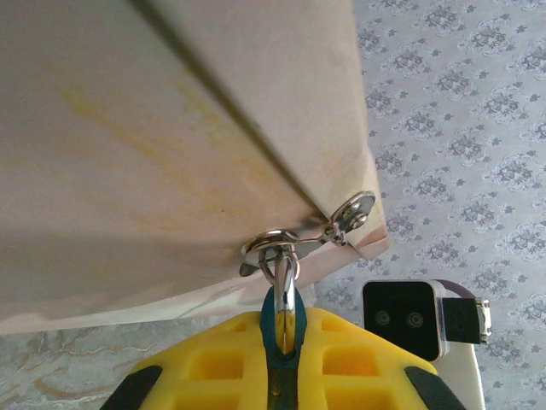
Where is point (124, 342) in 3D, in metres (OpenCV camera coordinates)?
(-0.081, 0.073, 0.178)

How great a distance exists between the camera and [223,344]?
0.234 feet

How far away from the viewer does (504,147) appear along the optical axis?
1.828 feet

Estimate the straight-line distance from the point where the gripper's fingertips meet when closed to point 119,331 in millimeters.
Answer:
123

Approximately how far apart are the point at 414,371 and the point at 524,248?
0.625 m

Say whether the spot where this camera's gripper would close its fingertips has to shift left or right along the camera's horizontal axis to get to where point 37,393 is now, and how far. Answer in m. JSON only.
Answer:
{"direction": "left", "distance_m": 0.097}

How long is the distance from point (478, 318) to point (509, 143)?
19.79 inches

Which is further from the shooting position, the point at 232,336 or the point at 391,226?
the point at 391,226

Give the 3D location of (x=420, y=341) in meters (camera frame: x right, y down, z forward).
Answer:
(0.076, 0.072, 0.176)

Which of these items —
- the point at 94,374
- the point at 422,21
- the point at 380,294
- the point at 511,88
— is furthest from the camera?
the point at 422,21

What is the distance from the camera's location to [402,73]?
0.605 meters

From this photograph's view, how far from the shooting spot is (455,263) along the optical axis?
22.88 inches

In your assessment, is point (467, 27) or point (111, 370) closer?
point (111, 370)

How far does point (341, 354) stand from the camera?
0.230ft

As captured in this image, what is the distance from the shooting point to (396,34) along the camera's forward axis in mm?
606

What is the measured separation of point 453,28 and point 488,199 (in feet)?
0.994

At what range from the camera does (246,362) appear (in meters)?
0.065

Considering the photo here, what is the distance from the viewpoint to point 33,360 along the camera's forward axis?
0.436 feet

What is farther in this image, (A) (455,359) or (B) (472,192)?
(B) (472,192)

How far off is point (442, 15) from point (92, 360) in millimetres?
700

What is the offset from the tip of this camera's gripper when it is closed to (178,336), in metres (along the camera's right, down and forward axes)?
(-0.067, 0.052, 0.128)

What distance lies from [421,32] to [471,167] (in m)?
0.258

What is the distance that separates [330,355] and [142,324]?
0.510 feet

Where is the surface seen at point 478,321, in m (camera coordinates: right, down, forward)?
(0.105, 0.060, 0.173)

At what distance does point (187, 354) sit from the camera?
67 mm

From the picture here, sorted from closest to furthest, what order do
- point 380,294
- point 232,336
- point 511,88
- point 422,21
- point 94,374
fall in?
point 232,336 < point 94,374 < point 380,294 < point 511,88 < point 422,21

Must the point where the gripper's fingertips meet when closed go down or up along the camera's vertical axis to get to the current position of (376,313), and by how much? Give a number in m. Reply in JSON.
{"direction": "down", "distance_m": 0.026}
